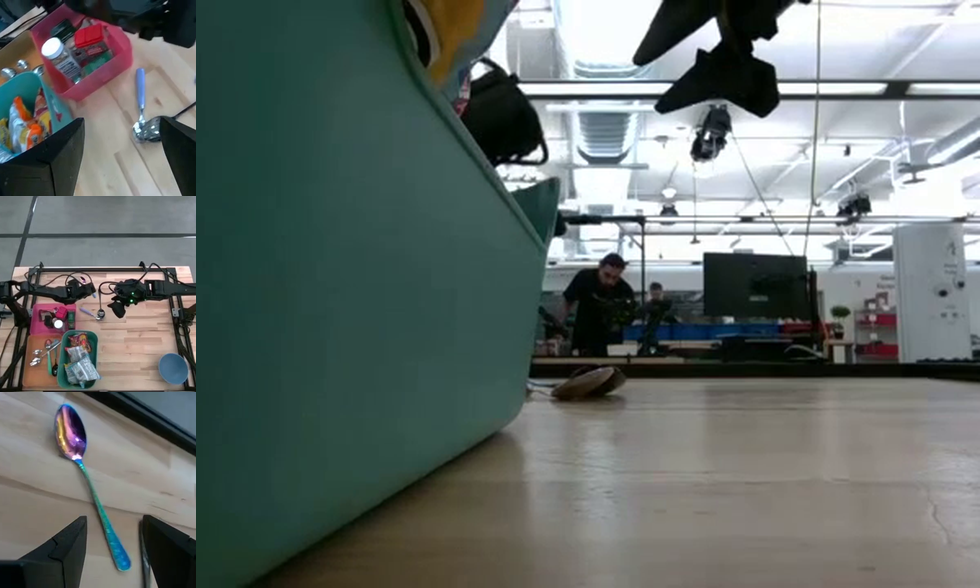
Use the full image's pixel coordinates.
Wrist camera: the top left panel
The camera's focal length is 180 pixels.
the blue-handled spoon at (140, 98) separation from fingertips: 261 mm
